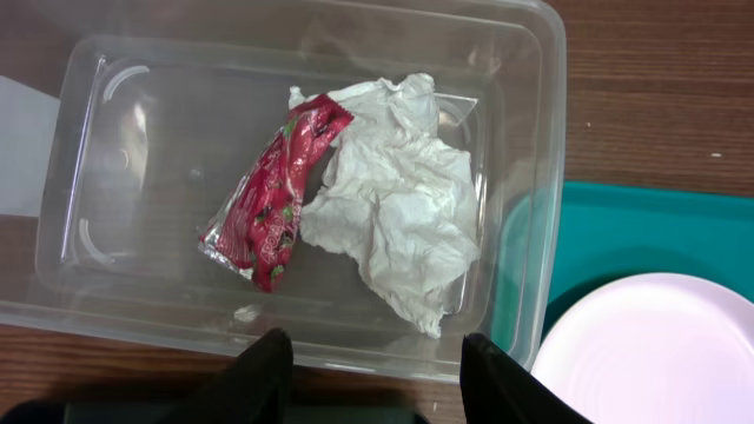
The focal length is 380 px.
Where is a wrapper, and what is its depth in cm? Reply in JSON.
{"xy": [247, 240], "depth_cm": 24.9}
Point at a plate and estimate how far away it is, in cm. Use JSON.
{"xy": [645, 360], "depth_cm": 26.5}
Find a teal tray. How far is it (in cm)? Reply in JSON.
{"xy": [634, 230], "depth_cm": 27.6}
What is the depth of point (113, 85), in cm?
28.6
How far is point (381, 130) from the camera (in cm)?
25.7
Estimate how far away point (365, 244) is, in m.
0.251
